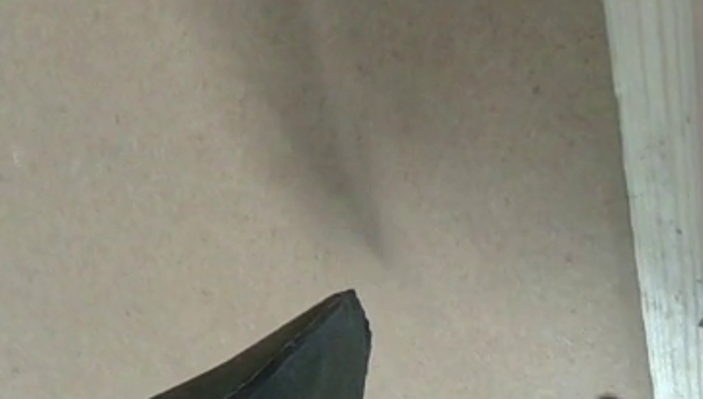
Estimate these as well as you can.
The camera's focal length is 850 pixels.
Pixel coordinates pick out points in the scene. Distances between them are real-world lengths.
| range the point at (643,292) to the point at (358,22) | 6.9 centimeters |
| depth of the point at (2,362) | 23.5 centimeters |
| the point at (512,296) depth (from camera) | 16.1 centimeters |
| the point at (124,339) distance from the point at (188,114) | 7.2 centimeters |
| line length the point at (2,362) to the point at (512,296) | 13.9 centimeters |
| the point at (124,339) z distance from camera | 21.1 centimeters |
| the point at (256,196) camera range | 16.8 centimeters |
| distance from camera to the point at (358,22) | 13.7 centimeters |
